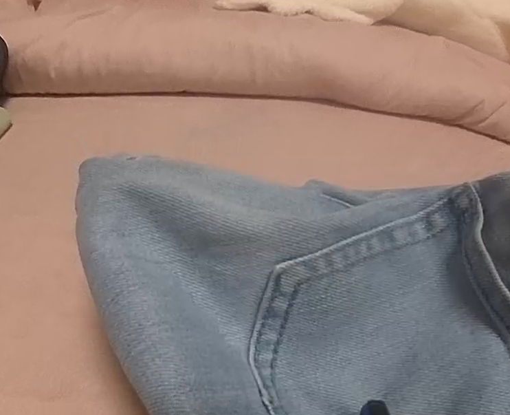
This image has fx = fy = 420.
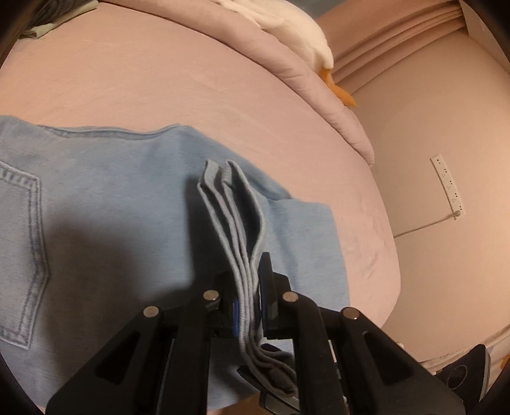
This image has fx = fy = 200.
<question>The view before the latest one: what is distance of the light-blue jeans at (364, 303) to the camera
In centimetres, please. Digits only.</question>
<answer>12.1</answer>
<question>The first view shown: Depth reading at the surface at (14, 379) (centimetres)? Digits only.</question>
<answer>16.6</answer>
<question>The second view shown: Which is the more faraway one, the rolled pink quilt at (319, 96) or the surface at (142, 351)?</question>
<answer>rolled pink quilt at (319, 96)</answer>
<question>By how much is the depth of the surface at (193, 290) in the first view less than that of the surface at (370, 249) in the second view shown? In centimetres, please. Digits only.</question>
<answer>24.6</answer>
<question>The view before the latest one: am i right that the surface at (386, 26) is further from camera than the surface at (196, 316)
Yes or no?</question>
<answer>Yes</answer>
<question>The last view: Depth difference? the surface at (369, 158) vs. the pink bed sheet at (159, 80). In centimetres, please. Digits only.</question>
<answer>59.5</answer>
